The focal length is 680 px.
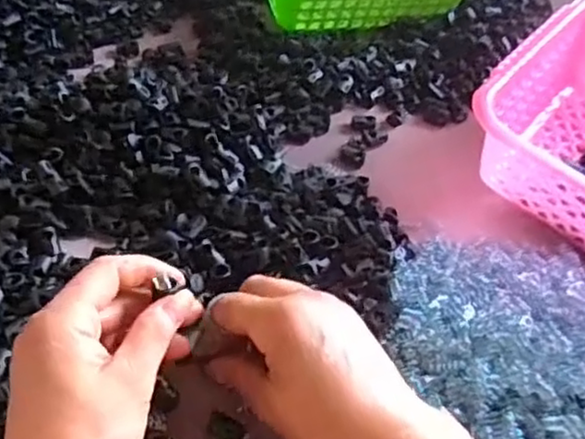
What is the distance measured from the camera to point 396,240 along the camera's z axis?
458 millimetres

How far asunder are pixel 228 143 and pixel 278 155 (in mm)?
40

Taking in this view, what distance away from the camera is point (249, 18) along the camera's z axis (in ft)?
2.038

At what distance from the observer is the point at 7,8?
0.549 m

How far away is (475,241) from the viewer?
19.42 inches

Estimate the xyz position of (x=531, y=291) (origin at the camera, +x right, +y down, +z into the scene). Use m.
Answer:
(0.150, 0.045, 0.441)

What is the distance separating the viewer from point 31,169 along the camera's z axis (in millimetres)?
455

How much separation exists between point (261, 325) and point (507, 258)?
206mm

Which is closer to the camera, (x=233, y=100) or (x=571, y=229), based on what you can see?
(x=571, y=229)

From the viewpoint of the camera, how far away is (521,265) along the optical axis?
0.465 m

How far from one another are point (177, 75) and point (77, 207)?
0.470 ft

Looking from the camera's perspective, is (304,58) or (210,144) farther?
(304,58)

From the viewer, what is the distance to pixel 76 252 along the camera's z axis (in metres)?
0.433

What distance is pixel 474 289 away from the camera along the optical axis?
1.439ft

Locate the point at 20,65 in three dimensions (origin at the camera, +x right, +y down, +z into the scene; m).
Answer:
(-0.219, -0.124, 0.533)

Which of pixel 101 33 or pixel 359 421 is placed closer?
pixel 359 421

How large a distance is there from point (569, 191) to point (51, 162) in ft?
1.133

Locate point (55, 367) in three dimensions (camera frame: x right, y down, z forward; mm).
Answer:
(-102, 63, 289)

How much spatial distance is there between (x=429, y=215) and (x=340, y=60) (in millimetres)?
163

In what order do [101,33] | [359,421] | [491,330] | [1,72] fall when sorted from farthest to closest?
[101,33] > [1,72] > [491,330] > [359,421]

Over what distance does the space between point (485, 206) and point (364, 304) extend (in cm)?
16.0

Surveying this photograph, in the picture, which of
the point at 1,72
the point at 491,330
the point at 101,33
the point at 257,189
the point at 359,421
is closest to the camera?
the point at 359,421

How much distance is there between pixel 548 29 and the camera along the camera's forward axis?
0.511 metres
